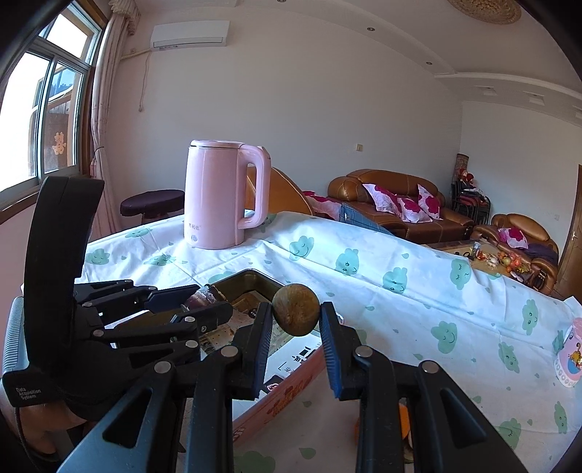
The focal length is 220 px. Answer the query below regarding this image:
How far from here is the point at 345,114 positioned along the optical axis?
2246mm

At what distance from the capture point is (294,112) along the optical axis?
2066 millimetres

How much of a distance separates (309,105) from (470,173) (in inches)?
120.45

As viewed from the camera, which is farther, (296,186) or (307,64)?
(307,64)

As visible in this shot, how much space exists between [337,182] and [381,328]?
2374mm

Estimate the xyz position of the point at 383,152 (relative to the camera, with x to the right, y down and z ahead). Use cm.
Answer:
(120.9, -131.4, 262.8)

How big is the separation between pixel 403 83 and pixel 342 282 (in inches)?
137.77

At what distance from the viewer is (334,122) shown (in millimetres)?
2251

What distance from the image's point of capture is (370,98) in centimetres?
225.5

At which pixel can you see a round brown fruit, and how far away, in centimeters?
(297, 314), 10.9 centimeters

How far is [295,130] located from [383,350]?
238.9 centimetres

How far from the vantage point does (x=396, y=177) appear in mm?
2592

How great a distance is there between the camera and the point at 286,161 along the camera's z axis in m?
2.27

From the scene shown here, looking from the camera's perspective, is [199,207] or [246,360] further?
[199,207]

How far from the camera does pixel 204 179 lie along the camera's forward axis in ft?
1.28

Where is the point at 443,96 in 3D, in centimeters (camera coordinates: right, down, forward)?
(265.7, -272.5, 256.5)

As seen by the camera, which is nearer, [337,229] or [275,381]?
[275,381]

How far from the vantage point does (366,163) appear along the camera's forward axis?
8.556ft
